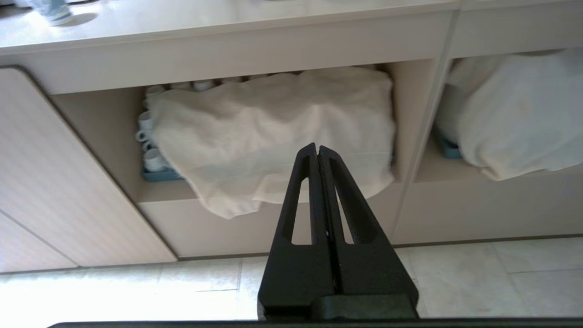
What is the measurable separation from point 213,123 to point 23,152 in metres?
0.460

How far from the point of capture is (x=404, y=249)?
112.5 centimetres

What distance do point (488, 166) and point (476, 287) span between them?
46.3 cm

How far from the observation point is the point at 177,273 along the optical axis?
1147mm

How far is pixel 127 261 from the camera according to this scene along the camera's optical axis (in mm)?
1139

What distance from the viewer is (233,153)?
33.93 inches

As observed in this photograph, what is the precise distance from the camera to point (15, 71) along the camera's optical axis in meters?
0.567

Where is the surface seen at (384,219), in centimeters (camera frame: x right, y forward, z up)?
(30.5, 98.8, -17.8)

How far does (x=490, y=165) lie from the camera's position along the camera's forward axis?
2.760 feet

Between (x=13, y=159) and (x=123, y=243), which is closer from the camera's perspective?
(x=13, y=159)

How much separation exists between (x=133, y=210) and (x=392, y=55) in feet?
2.721

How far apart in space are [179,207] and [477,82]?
0.906 metres

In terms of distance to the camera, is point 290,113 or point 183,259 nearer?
point 290,113

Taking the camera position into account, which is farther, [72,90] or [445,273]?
[445,273]

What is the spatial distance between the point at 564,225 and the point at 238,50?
1.249m

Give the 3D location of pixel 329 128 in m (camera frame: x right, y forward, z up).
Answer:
(0.099, 0.807, 0.104)

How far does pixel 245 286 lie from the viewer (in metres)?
1.089

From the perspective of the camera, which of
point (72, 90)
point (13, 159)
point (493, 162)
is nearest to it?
point (72, 90)

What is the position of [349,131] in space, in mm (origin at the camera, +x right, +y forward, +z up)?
(157, 822, 96)

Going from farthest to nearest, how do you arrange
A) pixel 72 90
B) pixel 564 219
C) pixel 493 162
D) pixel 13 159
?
pixel 564 219 > pixel 493 162 > pixel 13 159 > pixel 72 90

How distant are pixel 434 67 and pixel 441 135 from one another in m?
0.408

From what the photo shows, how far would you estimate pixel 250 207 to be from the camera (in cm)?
89.1

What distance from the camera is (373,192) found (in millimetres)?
861
